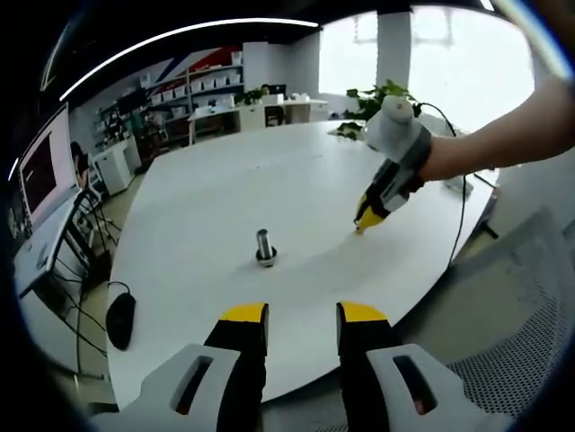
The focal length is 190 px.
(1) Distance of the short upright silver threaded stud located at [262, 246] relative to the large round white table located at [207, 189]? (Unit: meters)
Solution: I get 0.343 m.
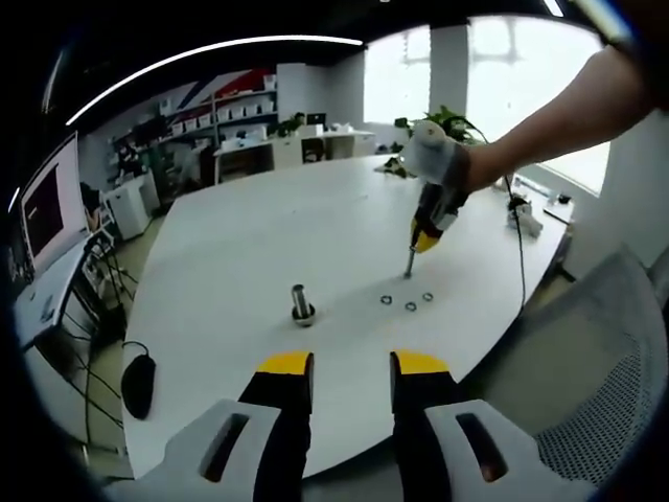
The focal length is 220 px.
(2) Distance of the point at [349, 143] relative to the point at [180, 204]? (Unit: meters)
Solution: I get 2.889 m.
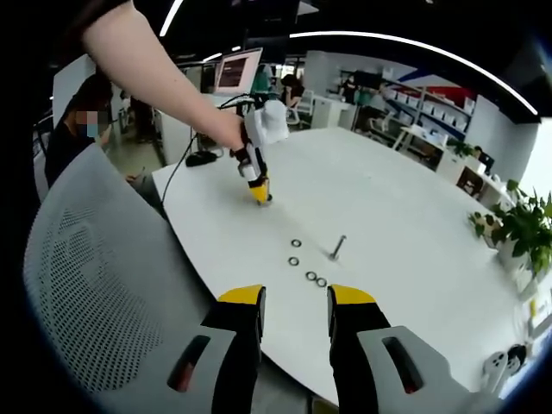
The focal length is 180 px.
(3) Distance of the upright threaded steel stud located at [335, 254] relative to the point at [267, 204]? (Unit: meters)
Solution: I get 0.193 m.
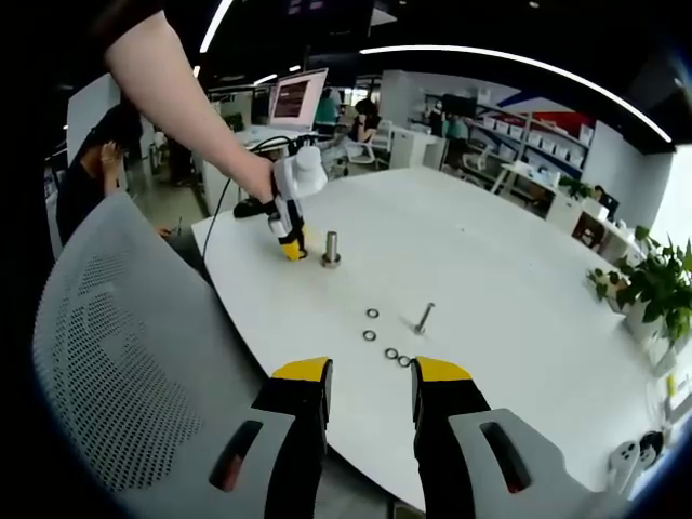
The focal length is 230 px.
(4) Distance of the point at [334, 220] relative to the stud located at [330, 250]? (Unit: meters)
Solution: I get 0.185 m.
